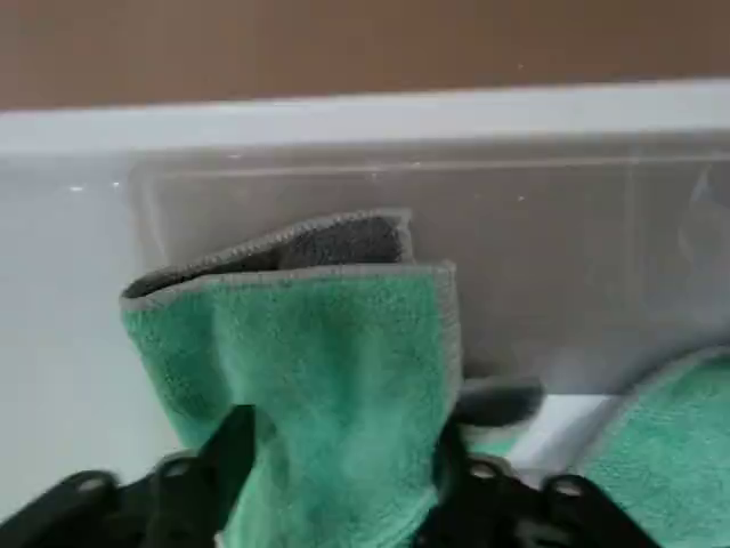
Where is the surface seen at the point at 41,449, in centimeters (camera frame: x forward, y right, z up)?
(19.8, -14.7, -7.6)

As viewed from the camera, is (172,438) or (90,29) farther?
(172,438)

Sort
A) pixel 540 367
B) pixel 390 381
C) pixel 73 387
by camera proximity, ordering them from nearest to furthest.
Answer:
1. pixel 390 381
2. pixel 540 367
3. pixel 73 387

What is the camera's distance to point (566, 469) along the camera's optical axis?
0.163 m

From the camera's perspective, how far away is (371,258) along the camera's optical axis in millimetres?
142

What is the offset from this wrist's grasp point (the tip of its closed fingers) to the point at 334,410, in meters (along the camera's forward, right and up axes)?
(-0.019, -0.002, 0.010)

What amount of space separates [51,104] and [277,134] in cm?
7.6

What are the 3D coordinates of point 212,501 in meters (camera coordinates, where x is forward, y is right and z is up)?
(0.109, -0.038, -0.055)

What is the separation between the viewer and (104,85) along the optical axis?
13.9 centimetres

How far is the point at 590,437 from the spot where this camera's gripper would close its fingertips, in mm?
89

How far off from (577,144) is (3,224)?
0.196 meters

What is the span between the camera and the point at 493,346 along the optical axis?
0.155m

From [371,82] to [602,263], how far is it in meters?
0.092

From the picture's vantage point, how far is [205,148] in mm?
139

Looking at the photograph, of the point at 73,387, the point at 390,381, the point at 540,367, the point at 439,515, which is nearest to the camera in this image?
the point at 439,515

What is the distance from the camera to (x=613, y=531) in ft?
0.274

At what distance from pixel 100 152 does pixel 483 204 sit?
0.410 ft

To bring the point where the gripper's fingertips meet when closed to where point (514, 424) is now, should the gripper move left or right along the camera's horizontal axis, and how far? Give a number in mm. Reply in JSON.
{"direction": "right", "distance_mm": 58}

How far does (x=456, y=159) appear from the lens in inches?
5.29

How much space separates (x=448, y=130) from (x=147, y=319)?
10.0 cm

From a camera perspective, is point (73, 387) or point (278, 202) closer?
point (278, 202)

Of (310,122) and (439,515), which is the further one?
(310,122)

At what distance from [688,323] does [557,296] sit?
45mm

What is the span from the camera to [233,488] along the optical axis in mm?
124

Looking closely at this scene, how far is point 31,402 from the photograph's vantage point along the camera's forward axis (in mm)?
188

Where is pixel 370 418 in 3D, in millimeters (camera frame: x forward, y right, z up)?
(136, 1, -42)

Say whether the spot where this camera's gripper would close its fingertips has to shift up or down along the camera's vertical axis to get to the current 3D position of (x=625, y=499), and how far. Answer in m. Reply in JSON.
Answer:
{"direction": "down", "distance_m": 0.025}
